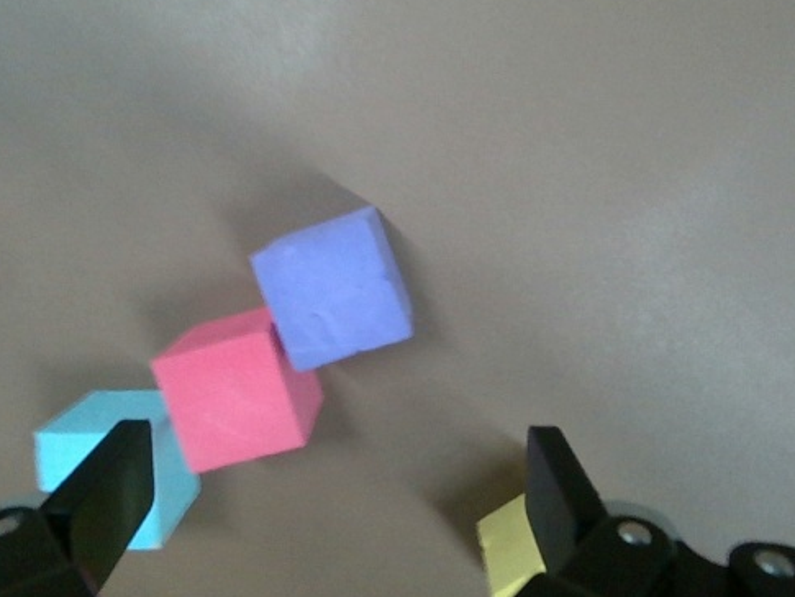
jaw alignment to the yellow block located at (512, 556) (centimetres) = right 7.6; down 12.0
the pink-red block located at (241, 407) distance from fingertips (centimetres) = 15.2
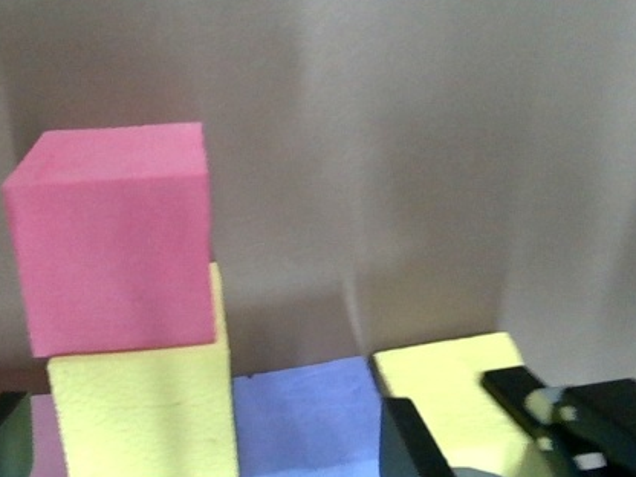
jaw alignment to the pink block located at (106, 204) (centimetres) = left 2.8; up 6.2
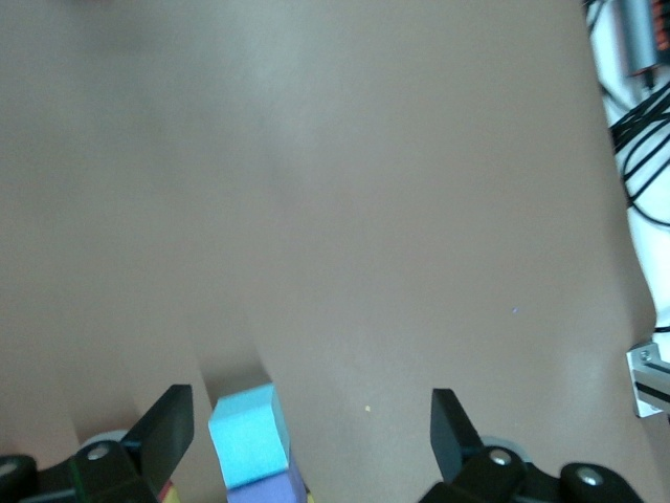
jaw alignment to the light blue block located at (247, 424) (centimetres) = left 7.0; down 10.3
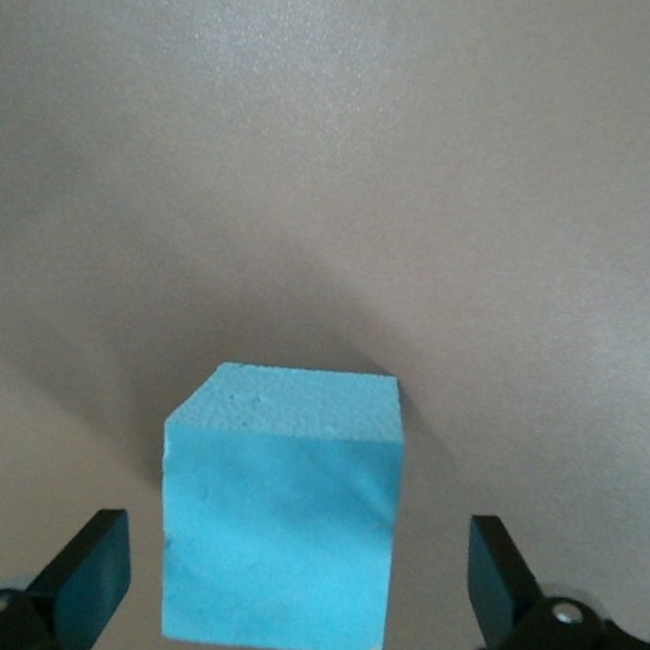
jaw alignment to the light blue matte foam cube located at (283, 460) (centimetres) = left 0.3; up 3.2
